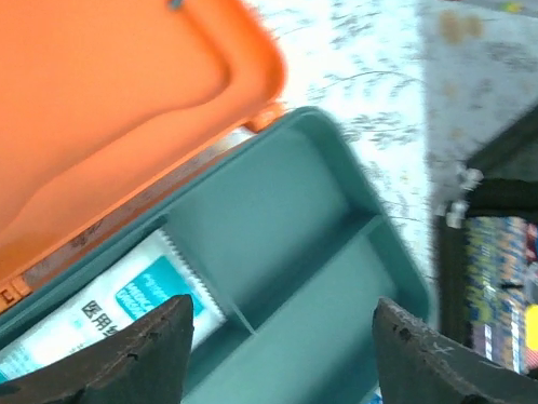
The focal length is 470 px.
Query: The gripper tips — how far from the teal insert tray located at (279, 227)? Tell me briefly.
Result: My estimate: 11.9 cm.
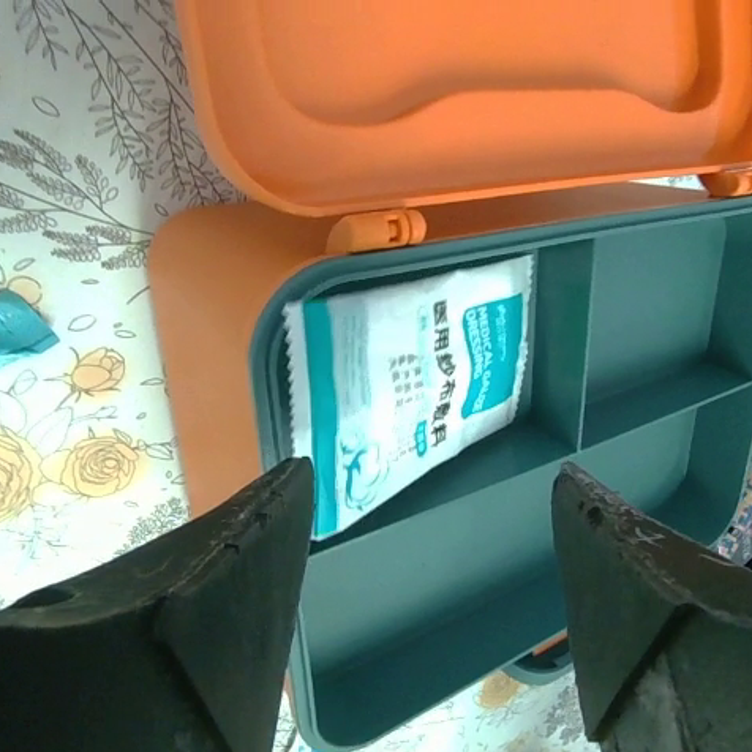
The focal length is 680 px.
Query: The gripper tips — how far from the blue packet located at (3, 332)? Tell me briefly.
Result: My estimate: 16.9 cm.
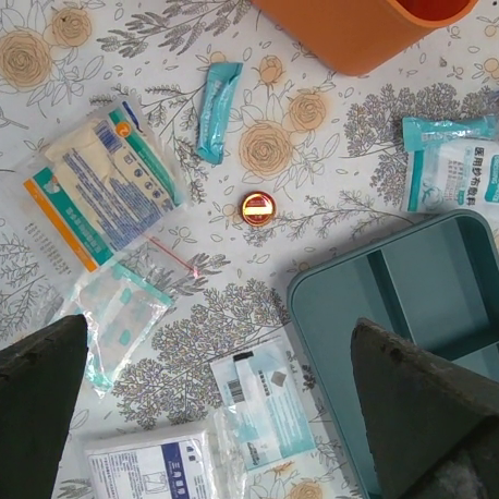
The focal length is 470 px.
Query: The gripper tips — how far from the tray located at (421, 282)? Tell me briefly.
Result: My estimate: 26.7 cm.
